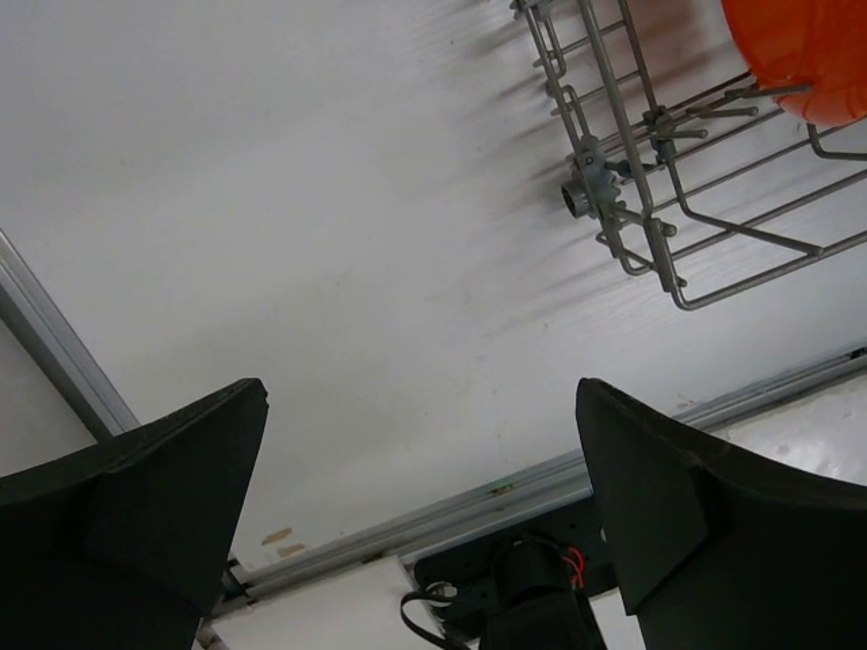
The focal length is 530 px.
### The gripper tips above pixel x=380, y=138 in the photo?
no

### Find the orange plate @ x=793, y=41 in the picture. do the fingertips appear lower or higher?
lower

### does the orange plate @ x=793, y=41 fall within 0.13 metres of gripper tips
no

